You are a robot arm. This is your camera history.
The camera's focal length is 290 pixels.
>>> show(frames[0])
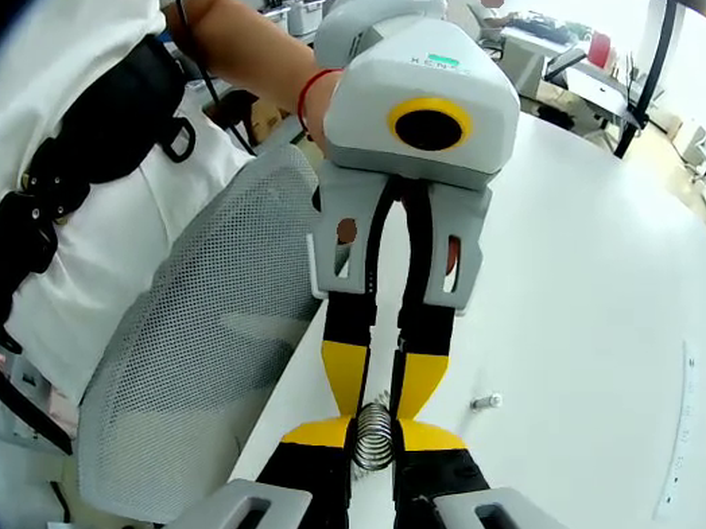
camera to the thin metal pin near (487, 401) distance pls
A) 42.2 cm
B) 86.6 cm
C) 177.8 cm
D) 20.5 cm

D

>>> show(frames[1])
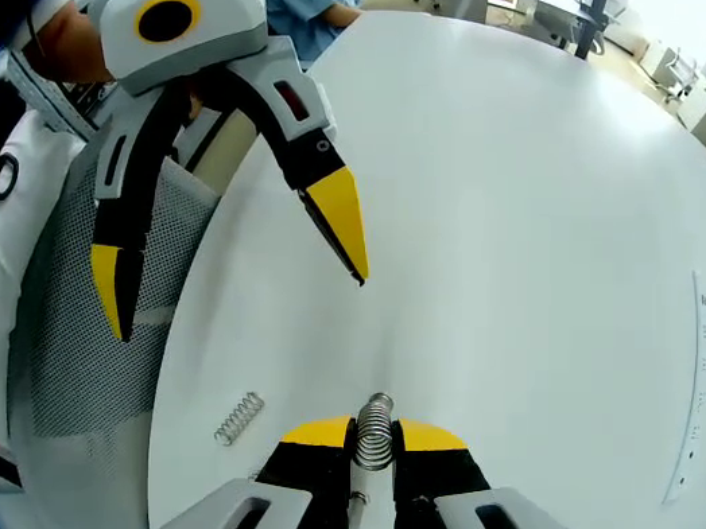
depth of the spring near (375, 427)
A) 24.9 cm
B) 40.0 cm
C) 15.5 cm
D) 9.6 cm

D

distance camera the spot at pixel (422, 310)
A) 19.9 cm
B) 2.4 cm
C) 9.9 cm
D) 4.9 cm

A

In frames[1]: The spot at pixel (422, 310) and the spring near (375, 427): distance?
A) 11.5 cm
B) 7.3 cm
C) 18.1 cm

A

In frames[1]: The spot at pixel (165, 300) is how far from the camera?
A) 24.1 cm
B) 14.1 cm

A

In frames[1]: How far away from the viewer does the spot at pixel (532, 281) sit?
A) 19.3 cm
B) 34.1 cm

A

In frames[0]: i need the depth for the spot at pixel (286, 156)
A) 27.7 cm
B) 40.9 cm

A

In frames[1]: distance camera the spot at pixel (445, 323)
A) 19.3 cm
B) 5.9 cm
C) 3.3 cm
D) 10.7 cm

A

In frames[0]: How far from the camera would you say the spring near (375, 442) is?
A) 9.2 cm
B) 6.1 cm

A

